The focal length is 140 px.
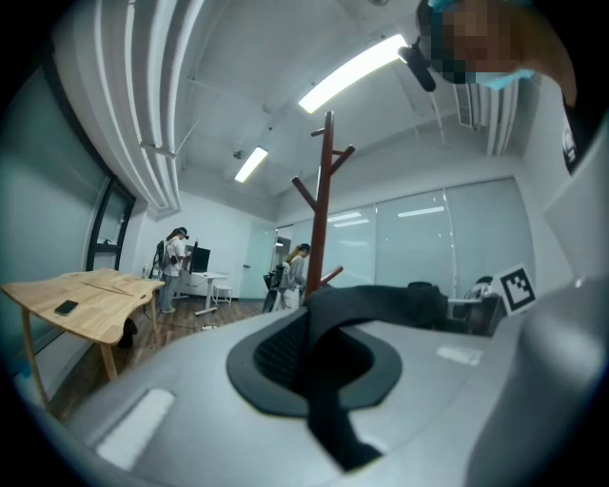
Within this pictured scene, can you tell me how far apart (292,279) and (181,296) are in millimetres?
3041

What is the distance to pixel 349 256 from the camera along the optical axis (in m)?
2.58

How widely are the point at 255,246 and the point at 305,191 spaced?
4.29m

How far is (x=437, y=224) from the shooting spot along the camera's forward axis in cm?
162.8

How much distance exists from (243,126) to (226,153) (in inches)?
41.01

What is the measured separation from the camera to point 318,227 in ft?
1.07

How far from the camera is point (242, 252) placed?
400.2 cm

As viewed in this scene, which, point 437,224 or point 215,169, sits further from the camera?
point 215,169

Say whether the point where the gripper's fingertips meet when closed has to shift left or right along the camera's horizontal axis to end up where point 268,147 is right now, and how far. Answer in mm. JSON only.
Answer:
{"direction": "left", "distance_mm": 811}

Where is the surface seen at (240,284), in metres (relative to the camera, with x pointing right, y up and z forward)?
(-1.907, -1.317, 3.848)

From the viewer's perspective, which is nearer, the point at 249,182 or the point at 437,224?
the point at 437,224

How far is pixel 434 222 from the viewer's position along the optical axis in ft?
5.47

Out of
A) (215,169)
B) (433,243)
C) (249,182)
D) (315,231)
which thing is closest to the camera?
(315,231)

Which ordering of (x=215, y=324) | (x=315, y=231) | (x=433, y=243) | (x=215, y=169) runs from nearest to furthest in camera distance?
(x=315, y=231) < (x=433, y=243) < (x=215, y=324) < (x=215, y=169)

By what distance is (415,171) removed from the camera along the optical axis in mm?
1976

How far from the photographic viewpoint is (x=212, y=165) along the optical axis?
3264 mm

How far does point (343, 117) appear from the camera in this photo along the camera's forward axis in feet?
6.20

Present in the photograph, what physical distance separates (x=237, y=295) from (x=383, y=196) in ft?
14.34

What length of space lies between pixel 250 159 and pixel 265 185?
209.1cm

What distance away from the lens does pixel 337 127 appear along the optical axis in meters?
2.12

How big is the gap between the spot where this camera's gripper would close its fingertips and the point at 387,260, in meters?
2.35

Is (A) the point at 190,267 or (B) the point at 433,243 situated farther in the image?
(A) the point at 190,267

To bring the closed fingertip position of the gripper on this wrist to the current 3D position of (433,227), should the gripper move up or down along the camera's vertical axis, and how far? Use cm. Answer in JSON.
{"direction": "up", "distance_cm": 22.3}

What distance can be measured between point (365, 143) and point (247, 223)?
374.0 cm

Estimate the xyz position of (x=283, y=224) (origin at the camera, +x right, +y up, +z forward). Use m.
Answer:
(-0.744, 0.505, 4.581)

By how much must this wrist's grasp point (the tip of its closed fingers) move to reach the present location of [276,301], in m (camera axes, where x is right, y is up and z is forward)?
(-0.459, -0.899, 1.949)

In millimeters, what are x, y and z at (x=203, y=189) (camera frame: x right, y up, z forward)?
(-2879, 1397, 3402)
